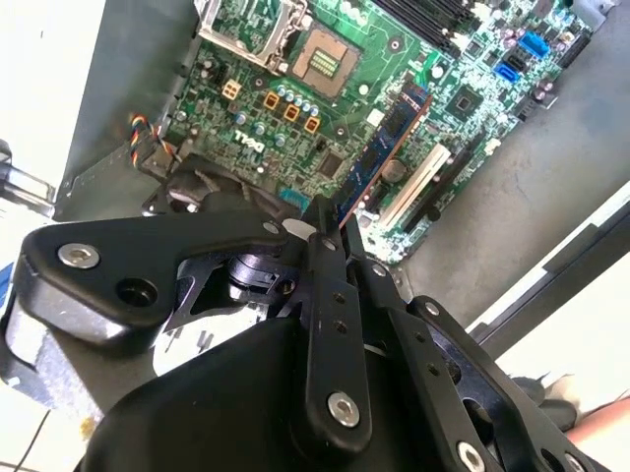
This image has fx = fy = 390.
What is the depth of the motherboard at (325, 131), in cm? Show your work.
Actual size: about 28.4 cm
Endpoints: (165, 131), (509, 131)
Size in the image = 509 - 165 = 344 px
Distance = focal length * actual size / size in the image = 390 * 28.4 / 344 = 32.2 cm
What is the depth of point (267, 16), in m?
0.279
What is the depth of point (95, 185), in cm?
23.5
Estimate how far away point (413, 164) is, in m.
0.334
